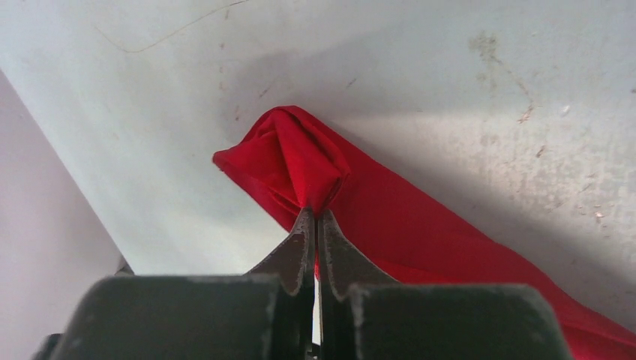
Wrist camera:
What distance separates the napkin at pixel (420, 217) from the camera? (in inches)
about 6.9 inches

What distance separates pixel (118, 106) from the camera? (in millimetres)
about 287 millimetres

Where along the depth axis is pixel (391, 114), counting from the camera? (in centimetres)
about 16.6 centimetres

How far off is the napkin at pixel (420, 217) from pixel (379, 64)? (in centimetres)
about 8.2 centimetres

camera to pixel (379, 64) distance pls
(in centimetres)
about 15.7 centimetres

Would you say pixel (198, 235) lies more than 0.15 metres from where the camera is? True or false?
true

